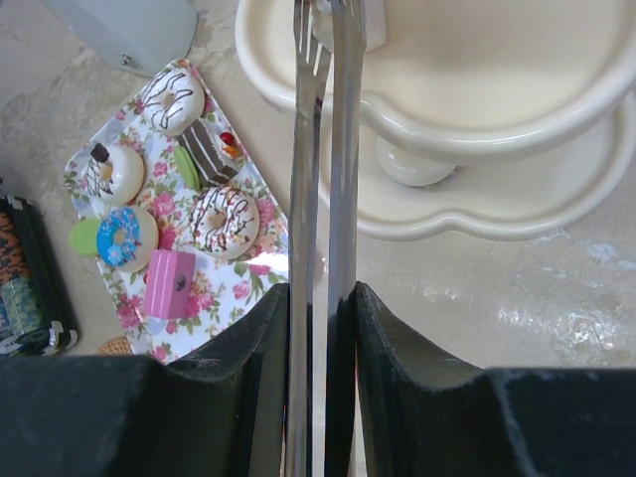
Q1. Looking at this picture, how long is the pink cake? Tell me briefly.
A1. It's 64 mm long.

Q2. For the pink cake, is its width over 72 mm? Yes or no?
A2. No

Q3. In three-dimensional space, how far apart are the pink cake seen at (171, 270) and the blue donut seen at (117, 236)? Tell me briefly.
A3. Roughly 82 mm in a straight line.

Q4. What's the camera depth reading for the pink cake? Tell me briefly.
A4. Looks like 373 mm.

